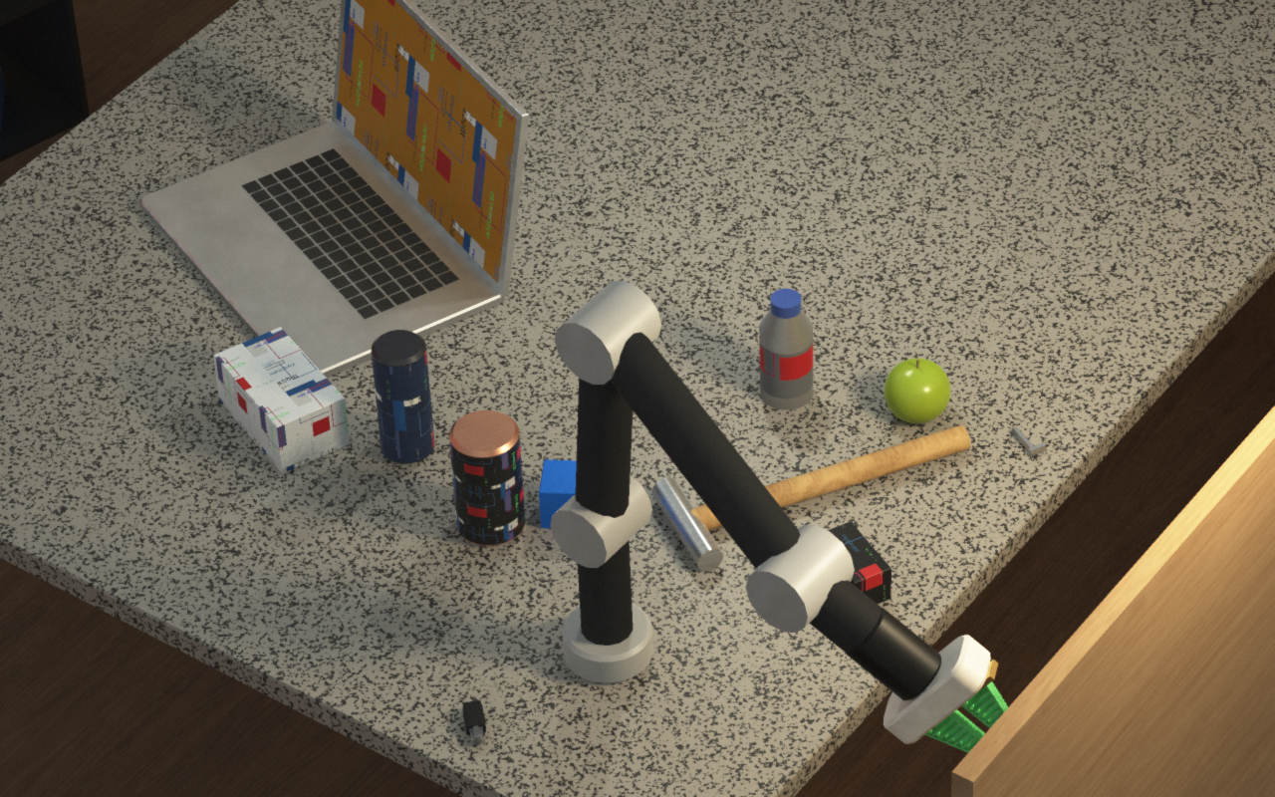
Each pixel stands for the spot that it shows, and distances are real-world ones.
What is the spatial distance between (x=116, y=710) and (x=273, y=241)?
0.669 metres

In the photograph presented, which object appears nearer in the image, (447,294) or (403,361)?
(403,361)

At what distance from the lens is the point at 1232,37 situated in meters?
4.466

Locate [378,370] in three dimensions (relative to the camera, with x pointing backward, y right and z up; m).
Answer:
(-3.913, -0.249, 0.027)

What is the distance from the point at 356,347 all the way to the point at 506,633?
1.416 ft

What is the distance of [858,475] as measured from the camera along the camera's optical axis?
3.928 meters

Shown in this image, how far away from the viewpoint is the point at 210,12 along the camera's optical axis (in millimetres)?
5605

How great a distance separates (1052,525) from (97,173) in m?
1.212

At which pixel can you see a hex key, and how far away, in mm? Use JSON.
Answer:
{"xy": [1027, 443], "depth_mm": 3970}

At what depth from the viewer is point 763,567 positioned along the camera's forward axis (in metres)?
3.405

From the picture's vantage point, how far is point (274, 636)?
3814mm

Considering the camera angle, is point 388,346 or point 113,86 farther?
point 113,86

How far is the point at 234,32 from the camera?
453.1 centimetres

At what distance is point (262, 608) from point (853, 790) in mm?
898

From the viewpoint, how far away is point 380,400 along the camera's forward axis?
3941 millimetres

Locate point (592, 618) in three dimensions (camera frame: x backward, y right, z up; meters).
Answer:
(-3.723, -0.041, -0.200)

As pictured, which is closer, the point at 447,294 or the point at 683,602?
the point at 683,602

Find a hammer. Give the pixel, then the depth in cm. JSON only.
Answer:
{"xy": [802, 487], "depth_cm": 391.1}

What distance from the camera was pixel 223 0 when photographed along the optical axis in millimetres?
5625
